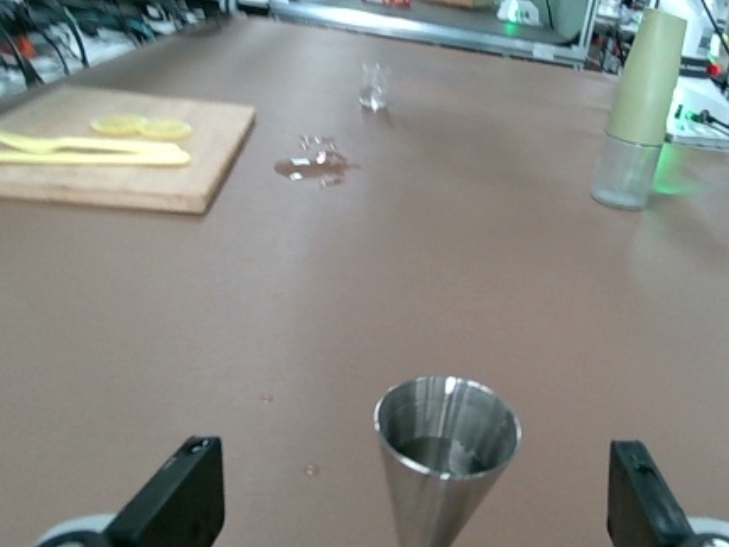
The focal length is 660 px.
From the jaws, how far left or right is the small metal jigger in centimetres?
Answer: 0.6 cm right.
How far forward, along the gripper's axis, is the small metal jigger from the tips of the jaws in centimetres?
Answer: 5.4 cm.
